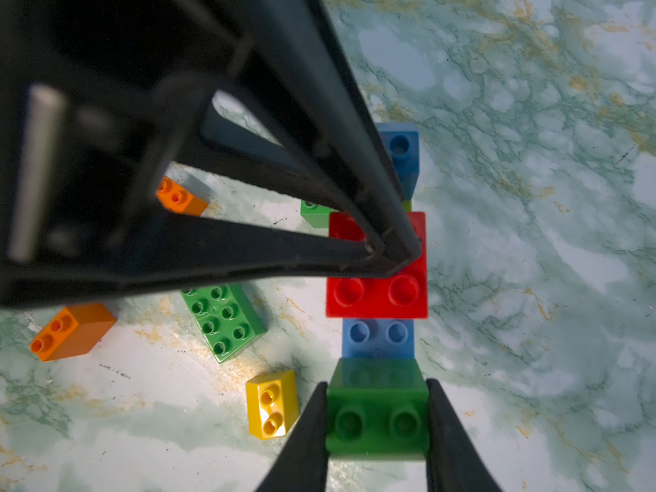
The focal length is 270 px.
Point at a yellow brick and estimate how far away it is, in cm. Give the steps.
Location: (273, 404)
Endpoints: (247, 408), (297, 402)
Span in pixels = √((297 - 247)² + (408 - 402)²) = 50 px
Real span ≈ 3.2 cm
Depth = focal length × real span / span in pixels = 270 × 3.2 / 50 = 17.3 cm
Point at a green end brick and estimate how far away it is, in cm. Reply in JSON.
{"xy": [376, 392], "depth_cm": 8.4}
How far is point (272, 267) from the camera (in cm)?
6.3
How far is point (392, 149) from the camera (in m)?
0.102
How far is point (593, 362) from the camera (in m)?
0.200
